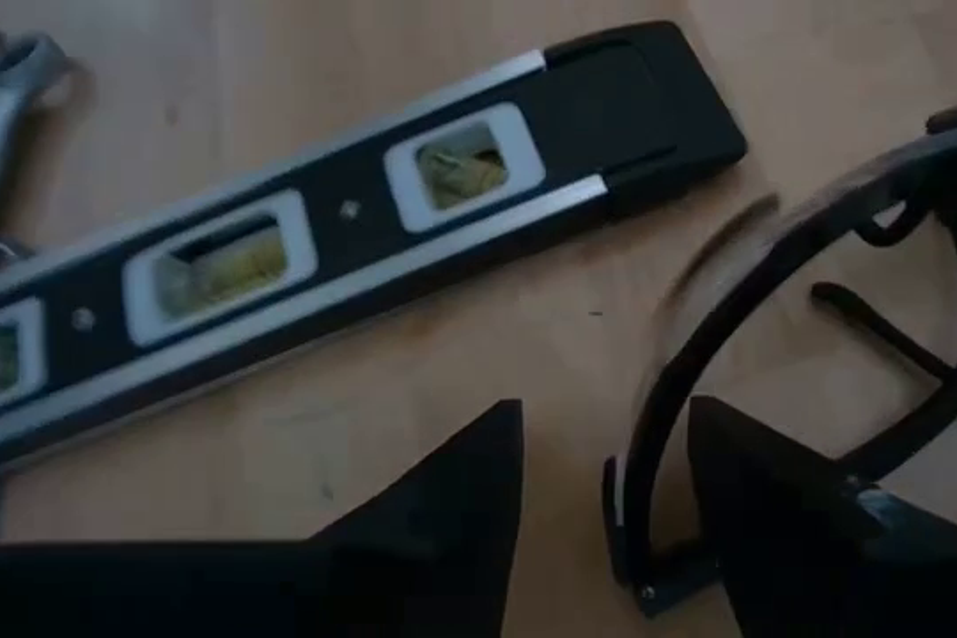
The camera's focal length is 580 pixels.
[request] End effector frame, image vertical: up or down toward the small silver wrench near [23, 64]?
[1] down
[2] up
[reply] 2
[request] Does the small silver wrench near [23, 64] appear on the left or right relative to the tool tip?
[1] right
[2] left
[reply] 2
[request] How far should I advance the hand so its fingertips are level with the small silver wrench near [23, 64]?
[1] 0.095 m
[2] 0.153 m
[reply] 1
